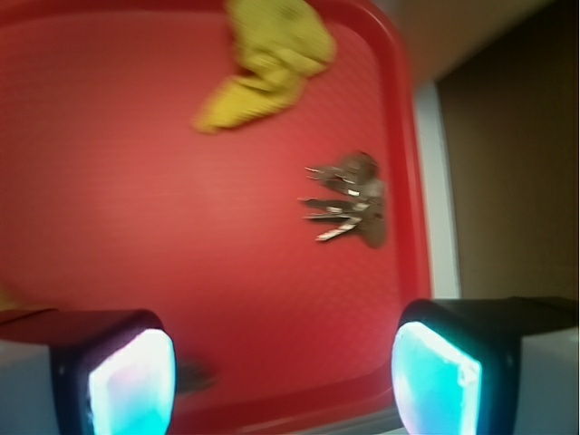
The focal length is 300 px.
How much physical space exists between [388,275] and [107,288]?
0.192 metres

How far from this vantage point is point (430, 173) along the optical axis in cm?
24.3

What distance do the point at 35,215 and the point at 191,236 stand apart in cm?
9.6

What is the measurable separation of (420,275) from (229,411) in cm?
15.9

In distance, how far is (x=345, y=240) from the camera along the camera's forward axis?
8.49 inches

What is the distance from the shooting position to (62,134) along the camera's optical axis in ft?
0.596

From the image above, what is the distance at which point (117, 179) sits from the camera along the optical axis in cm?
18.7

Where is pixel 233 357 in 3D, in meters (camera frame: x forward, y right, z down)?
(0.192, -0.027, 0.088)

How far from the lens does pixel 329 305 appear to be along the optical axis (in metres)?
0.209

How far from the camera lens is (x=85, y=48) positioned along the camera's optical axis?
18.9 centimetres

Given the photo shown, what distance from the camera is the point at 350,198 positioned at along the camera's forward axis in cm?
21.7

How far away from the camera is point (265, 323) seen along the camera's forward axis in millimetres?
198

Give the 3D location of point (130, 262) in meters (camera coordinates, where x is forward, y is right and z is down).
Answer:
(0.184, -0.091, 0.025)

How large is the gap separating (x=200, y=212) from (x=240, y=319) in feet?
0.245

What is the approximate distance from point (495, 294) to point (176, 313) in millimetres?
230

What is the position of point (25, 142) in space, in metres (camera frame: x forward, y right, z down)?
(0.176, -0.158, -0.050)

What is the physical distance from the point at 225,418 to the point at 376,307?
126mm

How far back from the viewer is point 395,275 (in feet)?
0.730
